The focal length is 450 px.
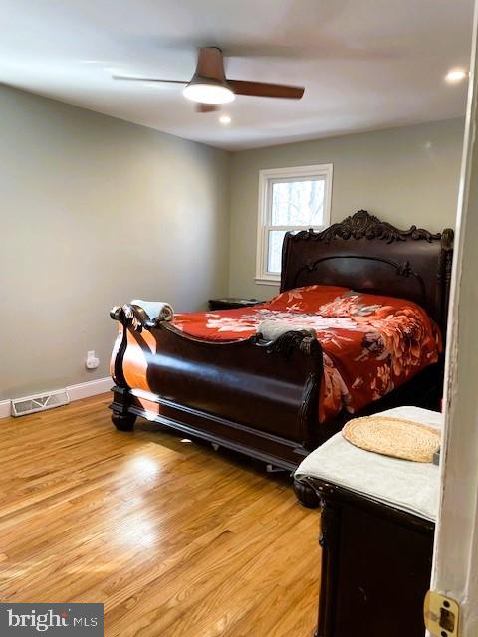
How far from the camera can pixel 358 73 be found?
293 centimetres

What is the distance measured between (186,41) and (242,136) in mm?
2138

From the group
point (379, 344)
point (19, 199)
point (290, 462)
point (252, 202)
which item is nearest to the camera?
point (290, 462)

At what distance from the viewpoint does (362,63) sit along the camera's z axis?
9.11 ft

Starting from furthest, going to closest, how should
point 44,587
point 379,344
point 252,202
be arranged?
point 252,202 > point 379,344 > point 44,587

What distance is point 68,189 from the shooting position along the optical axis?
3836mm

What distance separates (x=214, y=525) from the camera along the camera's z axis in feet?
7.09

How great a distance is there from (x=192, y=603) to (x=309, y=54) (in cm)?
288

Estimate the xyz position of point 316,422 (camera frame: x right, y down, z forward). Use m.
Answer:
(0.40, 0.54, 2.35)

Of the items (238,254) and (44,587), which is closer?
(44,587)

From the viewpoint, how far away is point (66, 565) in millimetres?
1847

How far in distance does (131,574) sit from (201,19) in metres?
2.63

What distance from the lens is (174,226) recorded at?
15.8 feet

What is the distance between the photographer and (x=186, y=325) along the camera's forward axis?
3123 millimetres

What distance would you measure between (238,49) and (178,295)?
2.76m

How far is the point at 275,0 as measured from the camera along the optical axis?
212cm

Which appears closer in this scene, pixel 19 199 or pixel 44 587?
pixel 44 587

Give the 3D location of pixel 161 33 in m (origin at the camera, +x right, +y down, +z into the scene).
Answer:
(-0.42, -1.57, 2.47)

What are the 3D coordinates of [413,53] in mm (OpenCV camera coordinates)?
(1022, -1552, 2625)

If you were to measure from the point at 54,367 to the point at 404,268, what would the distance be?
10.6 feet

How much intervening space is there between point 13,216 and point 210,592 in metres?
3.05

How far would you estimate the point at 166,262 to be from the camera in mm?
4777

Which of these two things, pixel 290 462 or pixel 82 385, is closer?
pixel 290 462
